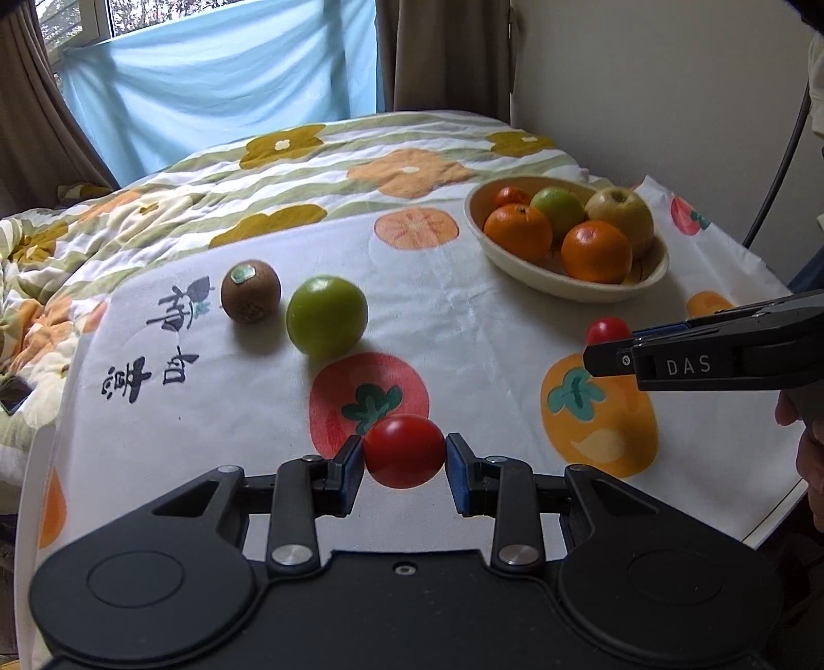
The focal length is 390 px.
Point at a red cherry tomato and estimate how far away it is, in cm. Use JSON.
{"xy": [404, 451], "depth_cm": 13.6}
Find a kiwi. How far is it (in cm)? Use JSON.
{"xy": [251, 291], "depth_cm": 26.5}
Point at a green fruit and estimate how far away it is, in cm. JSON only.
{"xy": [327, 317], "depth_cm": 23.4}
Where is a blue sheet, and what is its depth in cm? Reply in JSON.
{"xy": [221, 88], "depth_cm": 109.2}
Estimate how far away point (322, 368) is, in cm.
25.7
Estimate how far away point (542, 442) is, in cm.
21.6
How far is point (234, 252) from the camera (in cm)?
35.5
